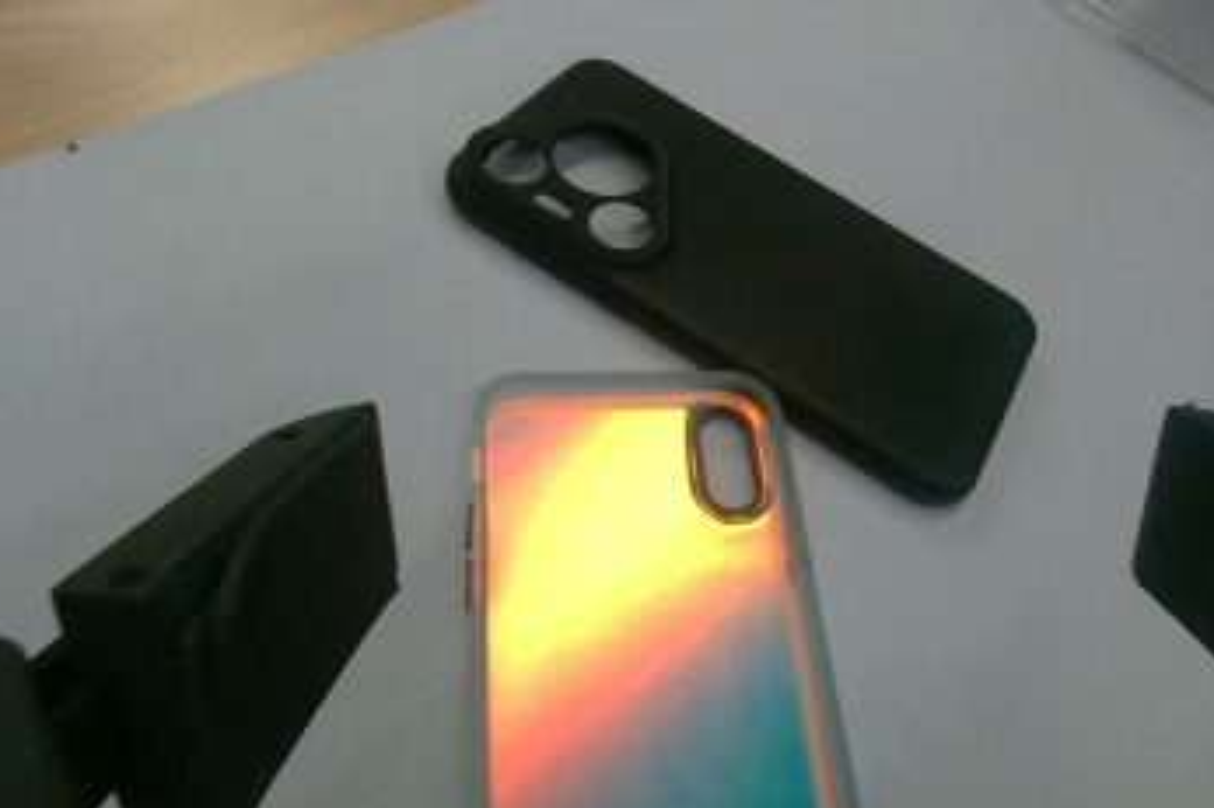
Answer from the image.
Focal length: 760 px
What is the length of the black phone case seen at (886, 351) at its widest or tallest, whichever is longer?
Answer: approximately 16.2 cm
